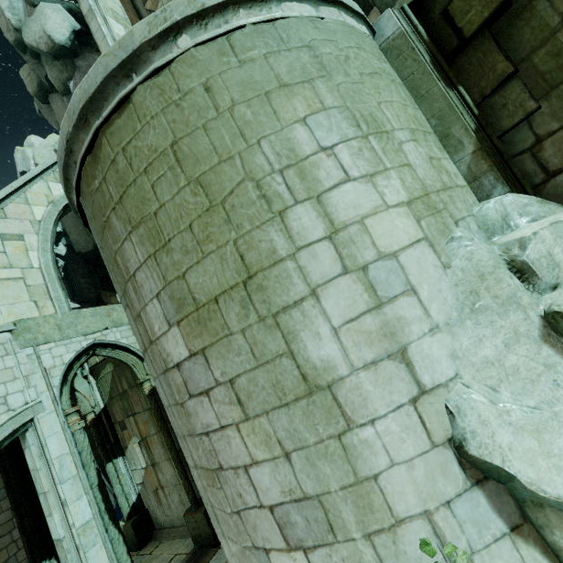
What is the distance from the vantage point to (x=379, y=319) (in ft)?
8.11

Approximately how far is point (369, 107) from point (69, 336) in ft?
29.5

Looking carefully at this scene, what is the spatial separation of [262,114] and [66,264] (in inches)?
1309

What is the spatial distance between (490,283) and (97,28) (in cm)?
1279

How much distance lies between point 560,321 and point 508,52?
12.4 feet

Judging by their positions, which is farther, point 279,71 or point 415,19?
point 415,19

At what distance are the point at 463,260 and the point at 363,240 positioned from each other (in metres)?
0.95

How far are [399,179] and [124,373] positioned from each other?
11.3 metres

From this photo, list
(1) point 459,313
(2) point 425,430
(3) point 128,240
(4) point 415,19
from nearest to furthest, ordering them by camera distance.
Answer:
(2) point 425,430 < (1) point 459,313 < (3) point 128,240 < (4) point 415,19

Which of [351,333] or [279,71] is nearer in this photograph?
[351,333]

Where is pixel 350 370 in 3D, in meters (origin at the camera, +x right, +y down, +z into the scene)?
(0.57, 0.74, 2.42)

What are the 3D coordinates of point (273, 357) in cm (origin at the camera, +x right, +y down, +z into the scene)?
(-7, 67, 255)

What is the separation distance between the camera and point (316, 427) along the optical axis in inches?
96.2

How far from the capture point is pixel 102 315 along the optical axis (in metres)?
8.99

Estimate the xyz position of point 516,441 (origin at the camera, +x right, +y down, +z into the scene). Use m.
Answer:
(1.74, 1.19, 2.14)

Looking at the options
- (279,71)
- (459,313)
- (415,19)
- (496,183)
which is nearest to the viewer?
(459,313)

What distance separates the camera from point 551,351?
2338mm

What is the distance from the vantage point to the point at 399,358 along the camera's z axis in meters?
2.42

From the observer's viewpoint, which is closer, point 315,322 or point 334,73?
point 315,322

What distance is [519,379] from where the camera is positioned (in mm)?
2310

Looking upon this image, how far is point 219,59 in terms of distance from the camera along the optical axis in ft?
9.57

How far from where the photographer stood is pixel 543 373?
2294 mm

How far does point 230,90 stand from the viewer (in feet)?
9.35
